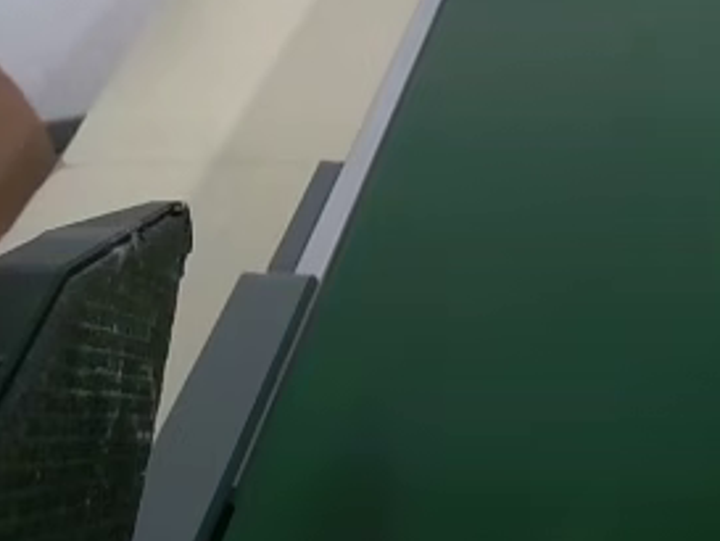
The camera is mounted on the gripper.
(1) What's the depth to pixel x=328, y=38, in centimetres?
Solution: Around 41.3 centimetres.
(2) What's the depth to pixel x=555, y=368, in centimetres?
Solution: Around 15.0 centimetres.
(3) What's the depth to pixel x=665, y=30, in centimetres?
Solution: Around 22.3 centimetres.
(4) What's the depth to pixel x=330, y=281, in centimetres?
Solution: Around 17.3 centimetres.
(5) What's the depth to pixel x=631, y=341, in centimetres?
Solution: Around 15.2 centimetres.
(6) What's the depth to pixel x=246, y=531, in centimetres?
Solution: Around 13.4 centimetres.
